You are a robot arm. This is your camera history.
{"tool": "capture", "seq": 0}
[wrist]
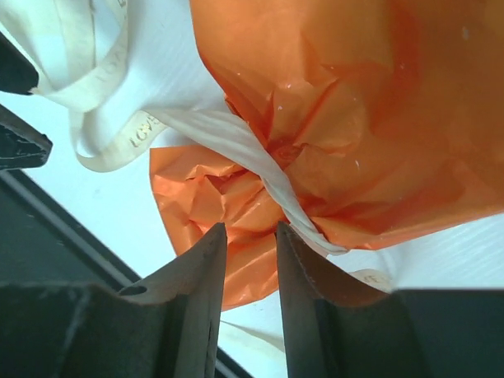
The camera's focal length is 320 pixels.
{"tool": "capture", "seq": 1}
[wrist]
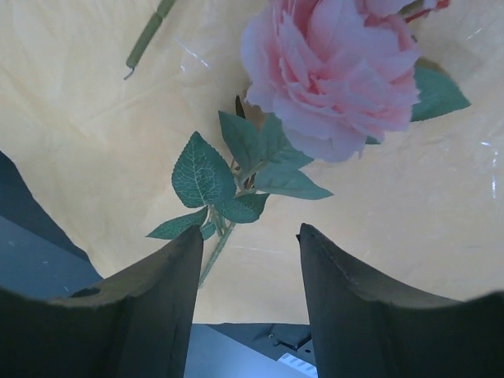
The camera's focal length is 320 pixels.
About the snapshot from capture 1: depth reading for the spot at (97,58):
8.5 inches
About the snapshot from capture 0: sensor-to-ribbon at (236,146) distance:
7.2 inches
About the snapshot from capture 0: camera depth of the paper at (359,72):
6.2 inches
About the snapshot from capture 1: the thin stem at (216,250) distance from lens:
11.6 inches
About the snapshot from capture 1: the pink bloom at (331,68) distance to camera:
4.4 inches
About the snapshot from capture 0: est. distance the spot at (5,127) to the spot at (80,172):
7.7 inches
